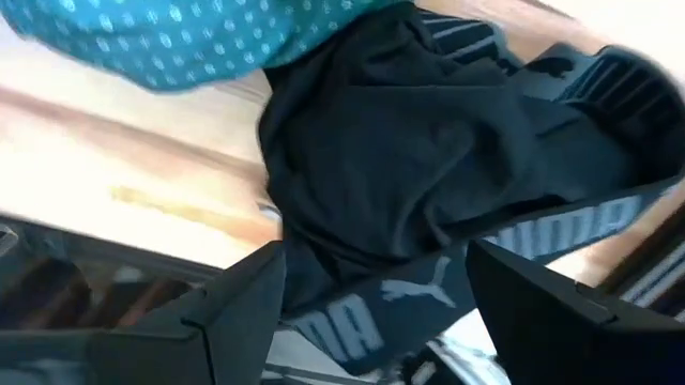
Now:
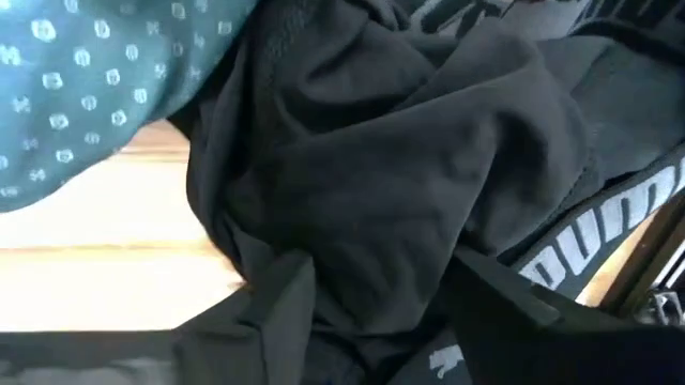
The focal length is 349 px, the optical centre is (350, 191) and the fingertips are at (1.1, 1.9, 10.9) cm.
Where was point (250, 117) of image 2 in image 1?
[321, 85]
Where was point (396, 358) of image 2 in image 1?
[359, 276]
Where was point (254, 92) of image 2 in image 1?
[330, 69]
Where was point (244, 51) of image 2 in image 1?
[332, 46]
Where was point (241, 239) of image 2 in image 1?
[275, 163]
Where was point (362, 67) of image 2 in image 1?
[400, 64]
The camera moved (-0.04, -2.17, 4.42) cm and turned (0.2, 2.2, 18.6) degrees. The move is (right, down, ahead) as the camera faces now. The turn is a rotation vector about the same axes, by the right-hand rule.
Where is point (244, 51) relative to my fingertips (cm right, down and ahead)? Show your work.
Match in image 1: (332, 46)
Lens distortion: small
Without the rotation = (332, 46) rotated by (-0.2, -2.2, -18.6) degrees = (273, 62)
Shift in x = 273 − 244 = 29 px
Pixels from centre = 273 − 350 = -77 px
Depth = (focal length × move right − pixels from centre × move ahead) ÷ shift = (349 × (-0.04) − (-77) × 4.42) ÷ 29 = (-13.96 − (-340.34)) ÷ 29 = 326.38 ÷ 29 = 11.3 cm
Right of the camera = (x − centre x) × depth ÷ focal length = (244 − 350) × 11.3 ÷ 349 = -3.4 cm
Down from the camera = (y − centre y) × depth ÷ focal length = (51 − 191) × 11.3 ÷ 349 = -4.5 cm
Offset = (right, down, depth) − fingertips = (-3.4, -4.5, 11.3) − (1.1, 1.9, 10.9) = (-4.5, -6.4, 0.4) cm
Between the fingers? no
